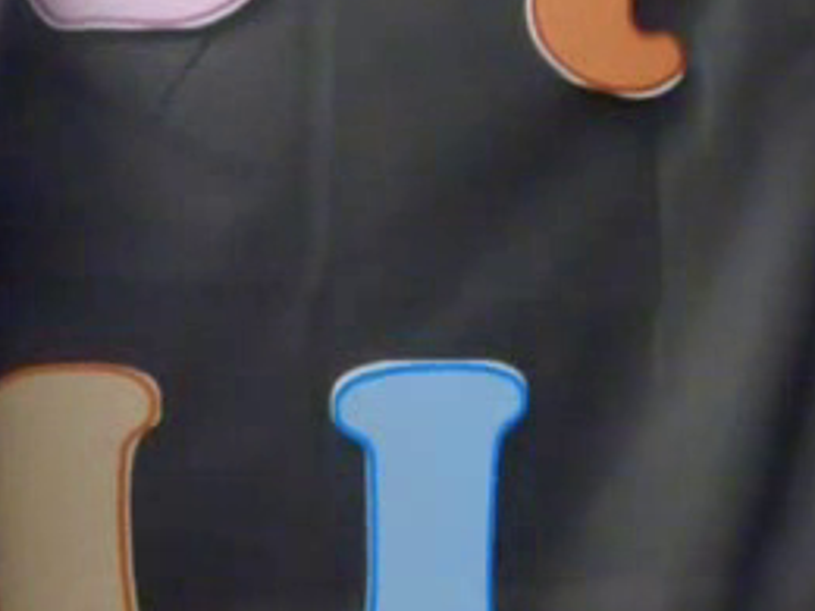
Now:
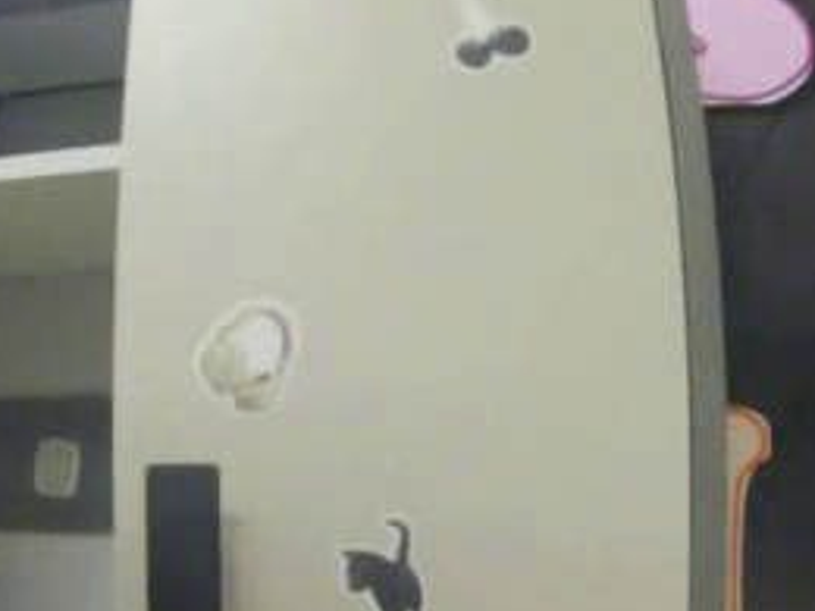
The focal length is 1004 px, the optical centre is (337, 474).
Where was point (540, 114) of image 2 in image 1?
out of view
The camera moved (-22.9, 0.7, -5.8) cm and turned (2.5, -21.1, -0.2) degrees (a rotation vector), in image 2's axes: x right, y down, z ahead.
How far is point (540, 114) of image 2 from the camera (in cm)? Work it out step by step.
Same point in image 1: out of view, so can't triangulate
Estimated depth ~ 44.6 cm
